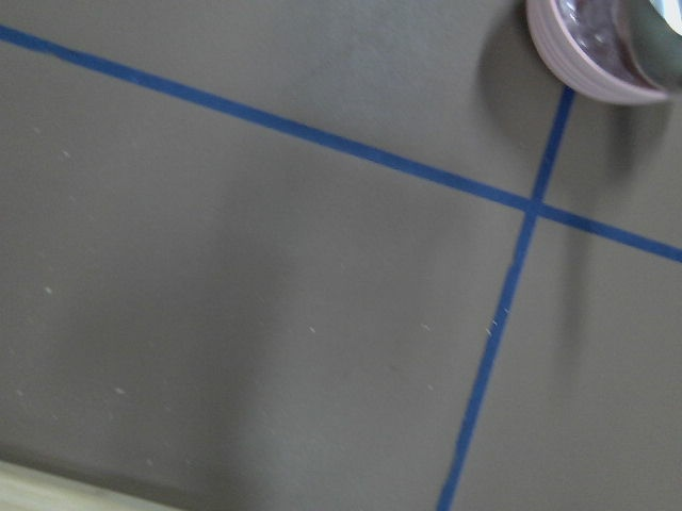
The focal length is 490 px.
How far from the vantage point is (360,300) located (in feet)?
1.108

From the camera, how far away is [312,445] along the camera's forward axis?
330mm

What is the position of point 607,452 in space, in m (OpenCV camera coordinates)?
(0.190, 0.143, 0.350)

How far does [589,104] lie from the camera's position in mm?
361

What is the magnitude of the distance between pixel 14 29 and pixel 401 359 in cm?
34.0

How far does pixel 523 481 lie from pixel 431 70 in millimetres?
297

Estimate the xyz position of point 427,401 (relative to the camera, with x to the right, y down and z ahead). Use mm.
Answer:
(60, 102, 339)

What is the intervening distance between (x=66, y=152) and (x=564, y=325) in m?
0.361

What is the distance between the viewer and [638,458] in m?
0.352

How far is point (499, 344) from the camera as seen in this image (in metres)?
0.346

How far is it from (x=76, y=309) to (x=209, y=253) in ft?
0.302

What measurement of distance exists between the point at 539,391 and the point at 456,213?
139 millimetres

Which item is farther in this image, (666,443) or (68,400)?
(666,443)

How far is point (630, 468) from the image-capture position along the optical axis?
1.151 feet

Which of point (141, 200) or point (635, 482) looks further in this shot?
point (635, 482)

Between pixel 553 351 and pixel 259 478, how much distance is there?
22.1cm

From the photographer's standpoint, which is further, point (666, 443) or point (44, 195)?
point (666, 443)

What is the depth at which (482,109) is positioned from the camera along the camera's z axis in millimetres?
352

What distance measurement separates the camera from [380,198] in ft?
1.123

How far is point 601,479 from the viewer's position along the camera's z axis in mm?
348

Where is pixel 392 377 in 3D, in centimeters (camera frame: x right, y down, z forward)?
(3.5, 8.5, 33.8)
